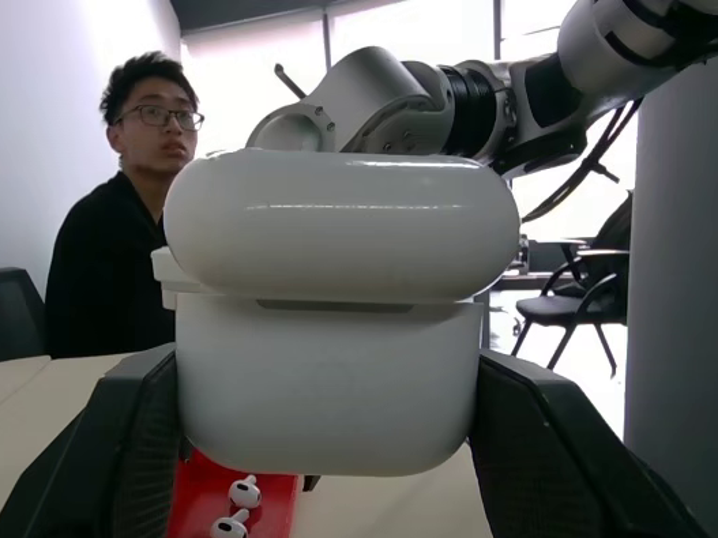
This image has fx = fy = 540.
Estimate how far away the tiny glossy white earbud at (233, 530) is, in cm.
29.2
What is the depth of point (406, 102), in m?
0.275
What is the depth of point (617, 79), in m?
0.285
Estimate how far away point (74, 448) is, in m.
0.066
